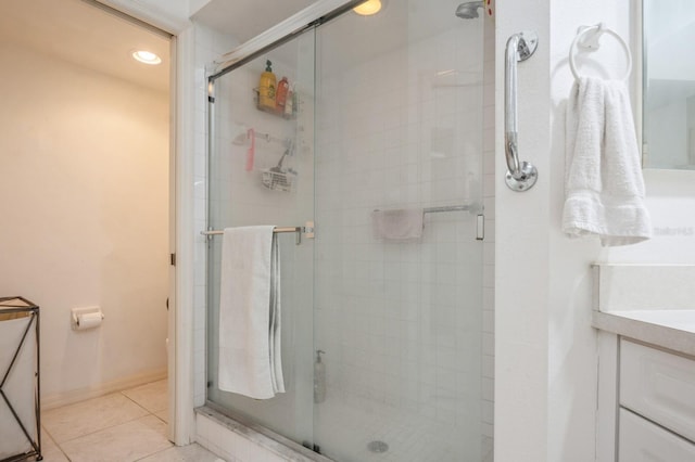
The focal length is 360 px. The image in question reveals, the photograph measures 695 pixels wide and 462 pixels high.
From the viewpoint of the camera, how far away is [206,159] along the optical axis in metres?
1.87

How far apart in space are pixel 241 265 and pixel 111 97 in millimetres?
1801

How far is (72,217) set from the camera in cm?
229

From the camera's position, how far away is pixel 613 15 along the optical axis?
34.5 inches

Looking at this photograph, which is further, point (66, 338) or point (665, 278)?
point (66, 338)

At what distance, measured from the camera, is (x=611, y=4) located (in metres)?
0.87

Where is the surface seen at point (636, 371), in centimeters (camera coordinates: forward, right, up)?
(71, 57, -28)

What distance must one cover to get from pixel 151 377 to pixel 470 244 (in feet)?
8.27

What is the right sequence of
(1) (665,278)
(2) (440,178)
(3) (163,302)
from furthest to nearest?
(3) (163,302) → (2) (440,178) → (1) (665,278)

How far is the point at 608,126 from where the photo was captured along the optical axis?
0.72m

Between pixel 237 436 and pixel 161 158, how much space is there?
2.06 meters

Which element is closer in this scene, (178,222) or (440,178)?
(440,178)

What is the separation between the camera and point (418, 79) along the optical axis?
4.83ft

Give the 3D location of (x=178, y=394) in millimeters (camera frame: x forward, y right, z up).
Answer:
(1763, -824, -798)

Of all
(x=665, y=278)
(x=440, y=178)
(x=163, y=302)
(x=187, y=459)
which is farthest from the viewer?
(x=163, y=302)

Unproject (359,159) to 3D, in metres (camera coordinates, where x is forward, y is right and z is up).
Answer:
(1.56, 0.05, 0.31)

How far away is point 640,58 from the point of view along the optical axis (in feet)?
3.01

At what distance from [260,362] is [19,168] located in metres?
1.91

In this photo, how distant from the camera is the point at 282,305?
5.20 ft

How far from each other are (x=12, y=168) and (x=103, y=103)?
67cm

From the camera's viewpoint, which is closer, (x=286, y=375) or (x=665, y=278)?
(x=665, y=278)

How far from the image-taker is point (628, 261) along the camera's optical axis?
85cm

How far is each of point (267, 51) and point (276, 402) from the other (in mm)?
1615
